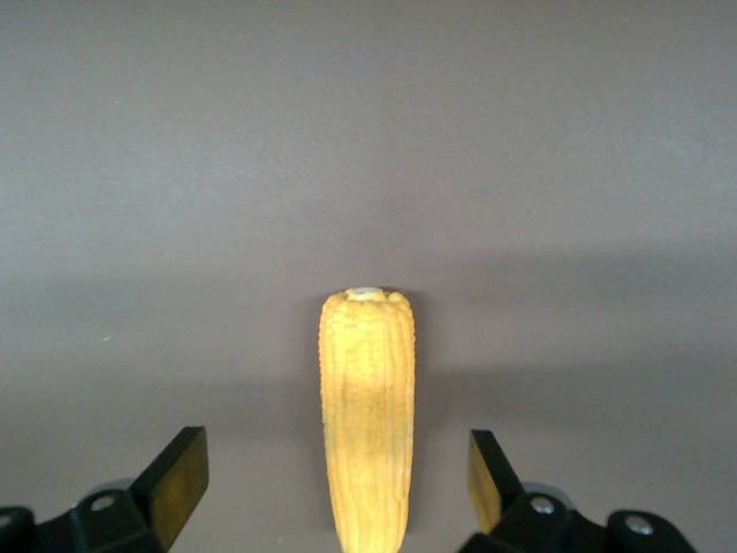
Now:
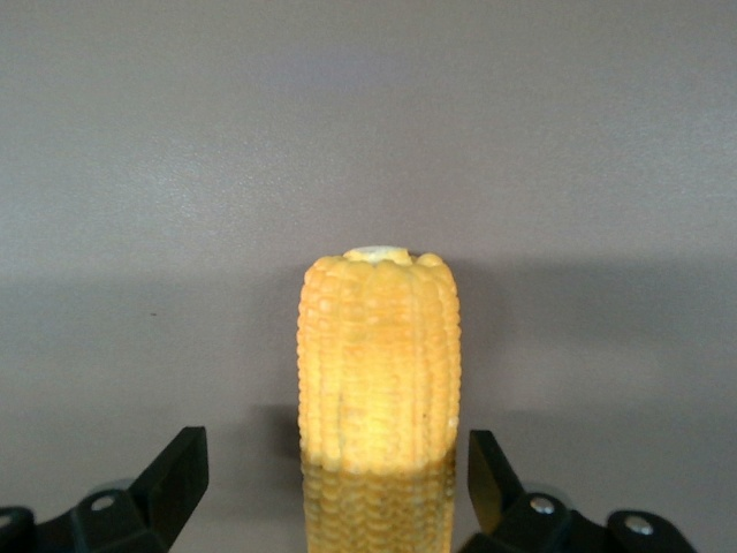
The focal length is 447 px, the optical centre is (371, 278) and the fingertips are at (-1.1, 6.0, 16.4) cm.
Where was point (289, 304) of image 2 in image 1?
[313, 319]
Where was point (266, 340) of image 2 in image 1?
[298, 342]
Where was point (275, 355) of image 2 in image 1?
[304, 351]
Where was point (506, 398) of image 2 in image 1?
[449, 363]
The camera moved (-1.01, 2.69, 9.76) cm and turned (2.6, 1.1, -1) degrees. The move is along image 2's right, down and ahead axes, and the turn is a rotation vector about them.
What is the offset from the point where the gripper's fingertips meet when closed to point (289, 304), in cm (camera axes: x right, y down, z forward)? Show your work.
Match in image 1: (313, 319)
Lens distortion: small
Corrected for the turn = (313, 319) rotated by (-2.6, -1.1, 1) degrees = (303, 339)
Disparity in y = 339 − 304 = 35 px
Pixels from centre = 339 − 278 = 61 px
Depth = (focal length × move down − pixels from centre × move ahead) / disparity = (447 × 2.69 − 61 × 9.76) / 35 = (1202.43 − 595.36) / 35 = 607.07 / 35 = 17.3 cm
Right of the camera = (x − centre x) × depth / focal length = (289 − 371) × 17.3 / 447 = -3.2 cm
Down from the camera = (y − centre y) × depth / focal length = (304 − 278) × 17.3 / 447 = 1.0 cm
Offset = (right, down, depth) − fingertips = (-3.2, 1.0, 17.3) − (-1.1, 6.0, 16.4) = (-2.1, -5.0, 0.9) cm
Between the fingers? no
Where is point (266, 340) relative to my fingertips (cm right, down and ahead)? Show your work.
Match in image 1: (298, 342)
Lens distortion: small
Corrected for the turn = (298, 342) rotated by (-2.6, -1.1, 1) degrees = (287, 362)
Disparity in y = 362 − 340 = 22 px
Pixels from centre = 362 − 278 = 84 px
Depth = (focal length × move down − pixels from centre × move ahead) / disparity = (447 × 2.69 − 84 × 9.76) / 22 = (1202.43 − 819.84) / 22 = 382.59 / 22 = 17.4 cm
Right of the camera = (x − centre x) × depth / focal length = (266 − 371) × 17.4 / 447 = -4.1 cm
Down from the camera = (y − centre y) × depth / focal length = (340 − 278) × 17.4 / 447 = 2.4 cm
Offset = (right, down, depth) − fingertips = (-4.1, 2.4, 17.4) − (-1.1, 6.0, 16.4) = (-3.0, -3.6, 1.0) cm
Between the fingers? no
